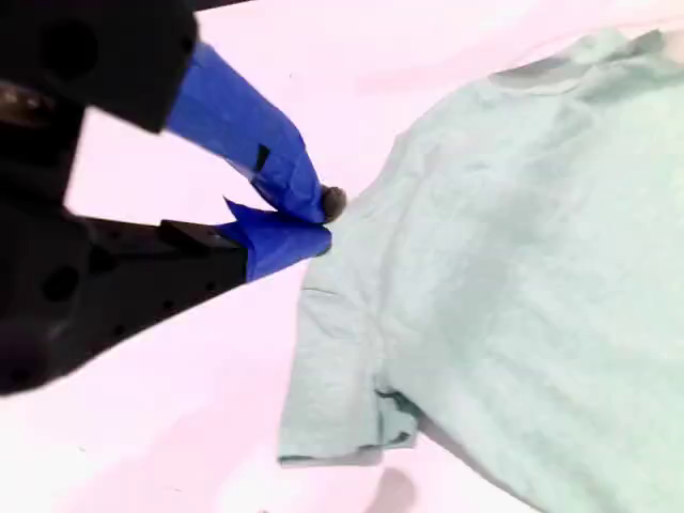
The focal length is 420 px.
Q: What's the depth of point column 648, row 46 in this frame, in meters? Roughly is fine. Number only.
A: 0.18
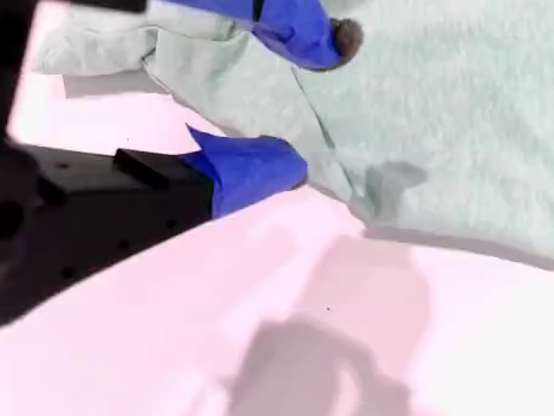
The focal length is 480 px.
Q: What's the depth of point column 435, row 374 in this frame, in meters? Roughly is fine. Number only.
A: 0.11
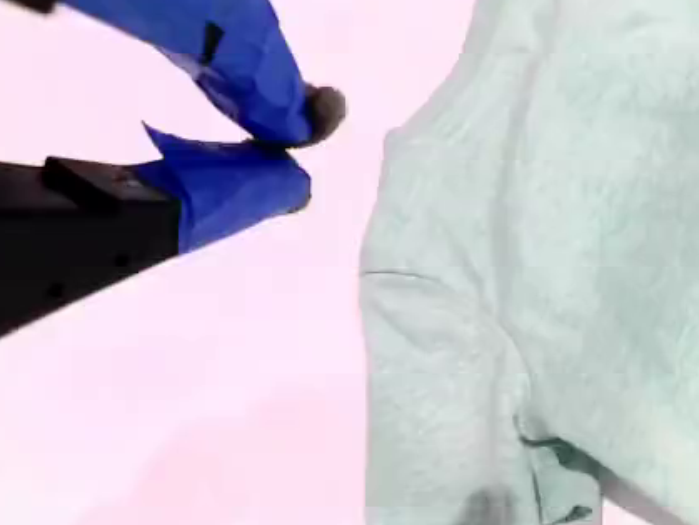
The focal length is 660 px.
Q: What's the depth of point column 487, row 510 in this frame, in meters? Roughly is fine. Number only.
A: 0.17
